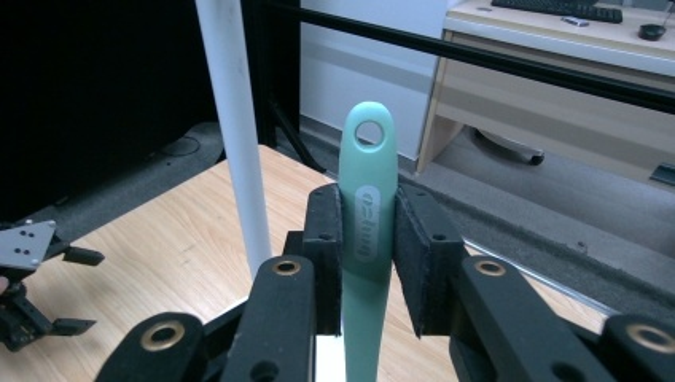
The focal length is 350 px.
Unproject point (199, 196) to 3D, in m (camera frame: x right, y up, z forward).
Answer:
(-0.248, -0.011, 0.625)

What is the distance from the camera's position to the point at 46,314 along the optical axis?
43.7 centimetres

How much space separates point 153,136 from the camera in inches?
62.41

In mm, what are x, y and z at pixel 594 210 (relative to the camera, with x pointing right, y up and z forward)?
(1181, -93, 1573)

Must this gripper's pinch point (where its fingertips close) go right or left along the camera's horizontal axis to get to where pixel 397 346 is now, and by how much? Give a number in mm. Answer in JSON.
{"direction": "right", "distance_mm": 66}

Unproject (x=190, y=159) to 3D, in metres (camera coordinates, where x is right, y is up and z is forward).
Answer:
(-0.737, 0.154, 1.735)

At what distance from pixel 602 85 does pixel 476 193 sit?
0.847 m

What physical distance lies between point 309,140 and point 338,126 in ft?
0.622

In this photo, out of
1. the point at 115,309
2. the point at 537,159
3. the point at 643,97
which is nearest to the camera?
the point at 115,309

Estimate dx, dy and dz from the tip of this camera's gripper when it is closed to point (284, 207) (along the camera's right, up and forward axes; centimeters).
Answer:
(-10.1, -2.3, 49.7)

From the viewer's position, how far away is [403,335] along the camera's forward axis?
437 mm

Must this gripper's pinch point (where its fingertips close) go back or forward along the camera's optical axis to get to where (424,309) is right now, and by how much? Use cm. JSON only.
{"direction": "back", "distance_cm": 3.3}

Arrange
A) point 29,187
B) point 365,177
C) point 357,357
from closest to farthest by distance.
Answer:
point 365,177 → point 357,357 → point 29,187

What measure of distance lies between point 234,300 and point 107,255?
8.61 inches

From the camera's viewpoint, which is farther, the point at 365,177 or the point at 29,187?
the point at 29,187

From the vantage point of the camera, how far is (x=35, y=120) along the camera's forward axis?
1181 millimetres

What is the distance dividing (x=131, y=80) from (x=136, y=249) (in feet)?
3.750

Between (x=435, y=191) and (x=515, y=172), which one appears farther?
(x=515, y=172)

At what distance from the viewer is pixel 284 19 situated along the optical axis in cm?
158.2

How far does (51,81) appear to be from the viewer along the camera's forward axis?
1.168 meters

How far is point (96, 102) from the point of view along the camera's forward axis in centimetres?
131.3

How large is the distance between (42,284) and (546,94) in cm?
145.5

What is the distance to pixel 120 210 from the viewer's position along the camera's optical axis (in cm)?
143.4

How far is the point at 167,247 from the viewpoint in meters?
0.529

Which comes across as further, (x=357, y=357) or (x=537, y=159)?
(x=537, y=159)

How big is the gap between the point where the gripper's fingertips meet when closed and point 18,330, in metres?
0.432

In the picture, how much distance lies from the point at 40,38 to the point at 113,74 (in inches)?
9.62
